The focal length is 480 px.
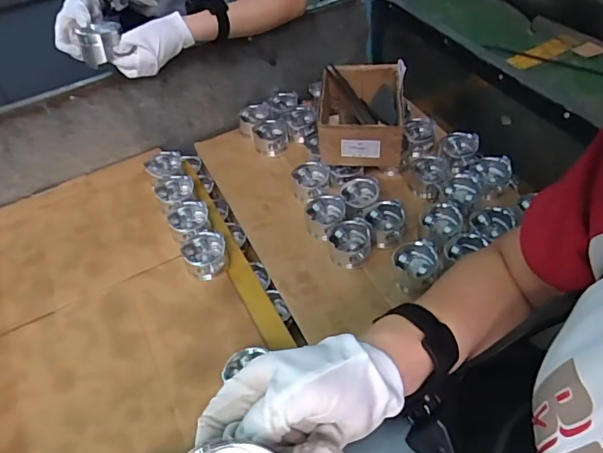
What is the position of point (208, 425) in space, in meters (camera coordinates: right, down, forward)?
(-0.056, 0.118, 0.291)

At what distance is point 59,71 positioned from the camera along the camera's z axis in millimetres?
1393

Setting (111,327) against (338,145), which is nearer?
(111,327)

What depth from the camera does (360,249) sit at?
0.81m

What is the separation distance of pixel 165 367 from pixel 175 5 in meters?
0.72

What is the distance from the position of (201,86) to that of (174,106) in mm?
75

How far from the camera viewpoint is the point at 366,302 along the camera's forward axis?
0.77 m

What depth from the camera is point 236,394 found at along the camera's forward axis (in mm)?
298

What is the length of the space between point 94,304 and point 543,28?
215.0 cm

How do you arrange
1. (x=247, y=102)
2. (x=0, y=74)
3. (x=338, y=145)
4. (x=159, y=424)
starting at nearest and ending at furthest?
1. (x=159, y=424)
2. (x=338, y=145)
3. (x=247, y=102)
4. (x=0, y=74)

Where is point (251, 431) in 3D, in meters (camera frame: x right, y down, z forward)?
(-0.027, 0.112, 0.268)

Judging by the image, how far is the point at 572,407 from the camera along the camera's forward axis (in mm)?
264

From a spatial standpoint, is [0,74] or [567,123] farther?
[0,74]

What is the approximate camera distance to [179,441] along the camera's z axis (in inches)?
26.21

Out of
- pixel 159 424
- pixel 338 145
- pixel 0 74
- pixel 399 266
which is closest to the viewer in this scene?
pixel 159 424

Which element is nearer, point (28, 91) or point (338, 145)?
point (338, 145)

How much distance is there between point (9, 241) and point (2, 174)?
0.435 feet

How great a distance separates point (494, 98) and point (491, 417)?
155.6cm

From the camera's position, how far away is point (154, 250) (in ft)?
2.84

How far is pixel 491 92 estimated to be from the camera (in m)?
1.69

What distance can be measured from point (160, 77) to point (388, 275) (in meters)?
0.58

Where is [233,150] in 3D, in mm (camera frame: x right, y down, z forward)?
(-149, -165, 1050)

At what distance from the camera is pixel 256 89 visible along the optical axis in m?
1.06
